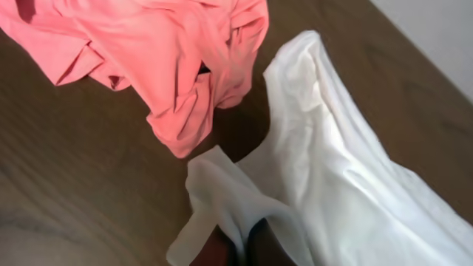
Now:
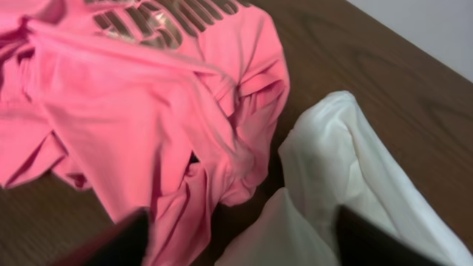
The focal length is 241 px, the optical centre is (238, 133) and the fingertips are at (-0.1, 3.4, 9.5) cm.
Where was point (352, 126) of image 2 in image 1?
[316, 57]
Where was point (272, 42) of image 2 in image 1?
out of view
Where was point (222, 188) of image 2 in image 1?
[221, 92]
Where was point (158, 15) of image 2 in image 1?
out of view
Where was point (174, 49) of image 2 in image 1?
out of view
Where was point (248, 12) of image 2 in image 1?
out of view
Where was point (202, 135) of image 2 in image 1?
[209, 52]
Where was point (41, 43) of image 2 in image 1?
out of view
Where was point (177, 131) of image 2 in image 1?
[189, 48]
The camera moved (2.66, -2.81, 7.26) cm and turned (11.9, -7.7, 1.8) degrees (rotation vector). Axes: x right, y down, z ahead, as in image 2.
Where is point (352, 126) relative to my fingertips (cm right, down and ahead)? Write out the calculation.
In image 1: (316, 57)
Lens distortion: small
With the camera's turn undone = (316, 57) rotated by (-11.9, 7.7, -1.8) degrees = (348, 104)
Parallax in y = 104 - 126 = -22 px
Pixels from centre = 104 - 133 = -29 px
Depth = (focal length * move down - pixels from centre * move ahead) / parallax = (241 * (-2.81) - (-29) * 7.26) / (-22) = (-677.21 - (-210.54)) / (-22) = -466.67 / (-22) = 21.2 cm
Right of the camera = (x - centre x) * depth / focal length = (352 - 238) * 21.2 / 241 = 10.0 cm
Down from the camera = (y - centre y) * depth / focal length = (126 - 133) * 21.2 / 241 = -0.6 cm
Offset = (right, down, depth) - fingertips = (10.0, -0.6, 21.2) - (-0.1, 3.4, 9.5) = (10.1, -4.0, 11.7) cm
Between the fingers? no
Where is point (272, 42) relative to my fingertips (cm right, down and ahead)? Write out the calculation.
In image 1: out of view, so can't triangulate
Estimated depth ~ 24.7 cm
Right of the camera = (x - centre x) * depth / focal length = (272 - 238) * 24.7 / 241 = 3.5 cm
Down from the camera = (y - centre y) * depth / focal length = (42 - 133) * 24.7 / 241 = -9.3 cm
Offset = (right, down, depth) - fingertips = (3.5, -9.3, 24.7) - (-0.1, 3.4, 9.5) = (3.6, -12.7, 15.2) cm
Between the fingers? no
